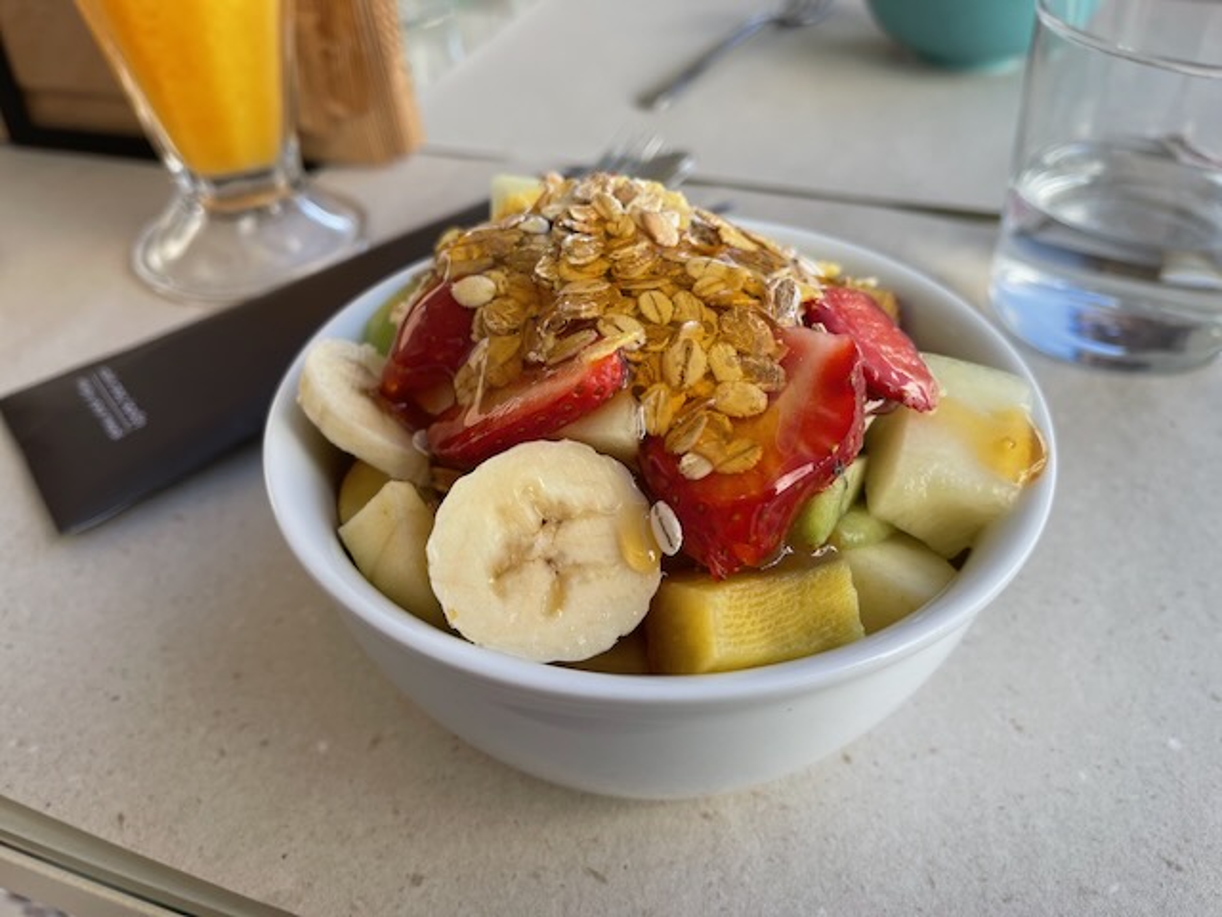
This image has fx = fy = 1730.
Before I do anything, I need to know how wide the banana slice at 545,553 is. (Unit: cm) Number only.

3.5

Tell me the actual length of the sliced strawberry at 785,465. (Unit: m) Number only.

0.042

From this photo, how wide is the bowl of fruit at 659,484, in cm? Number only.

13.0

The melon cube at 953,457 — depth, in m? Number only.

0.293

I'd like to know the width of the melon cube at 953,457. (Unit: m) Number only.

0.026

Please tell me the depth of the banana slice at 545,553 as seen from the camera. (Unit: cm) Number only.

28.3

